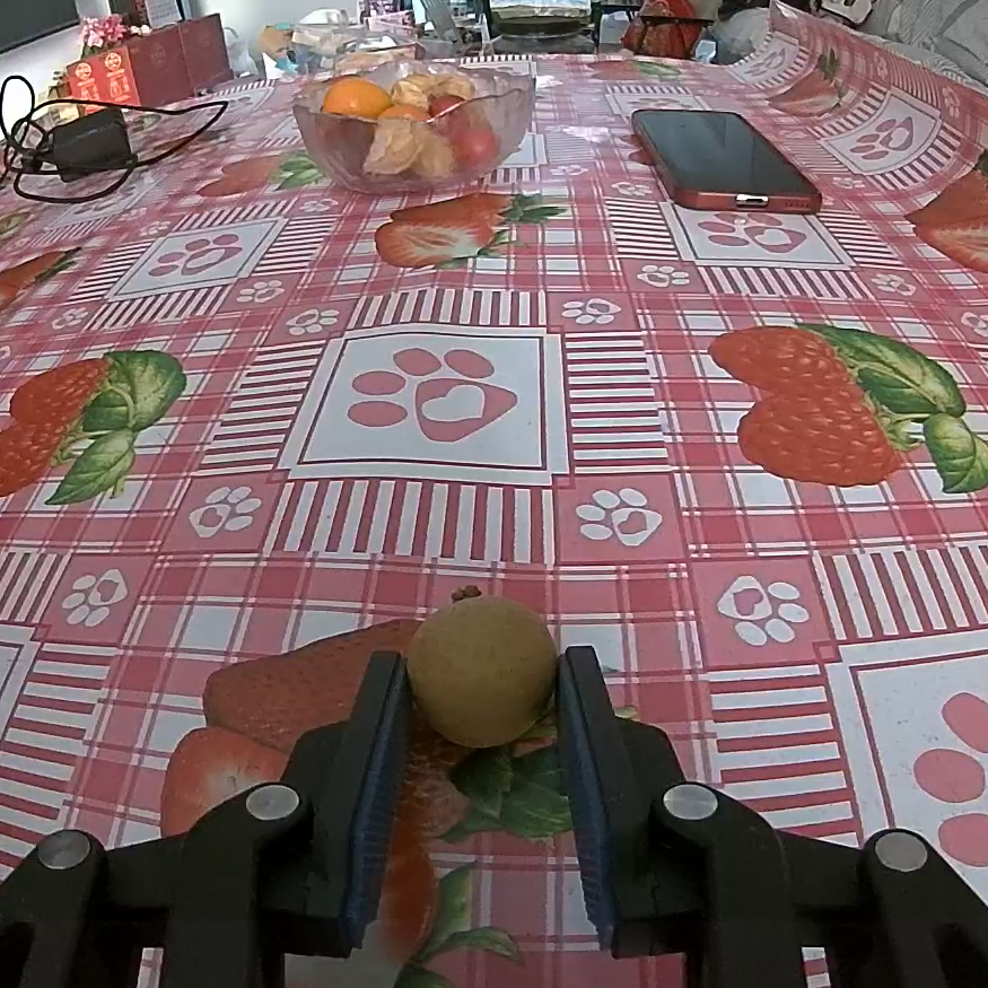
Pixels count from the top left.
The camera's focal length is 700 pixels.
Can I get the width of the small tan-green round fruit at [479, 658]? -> 0.025 m, roughly.
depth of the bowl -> About 0.296 m from the camera.
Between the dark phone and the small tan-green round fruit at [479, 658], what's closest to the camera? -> The closer one is the small tan-green round fruit.
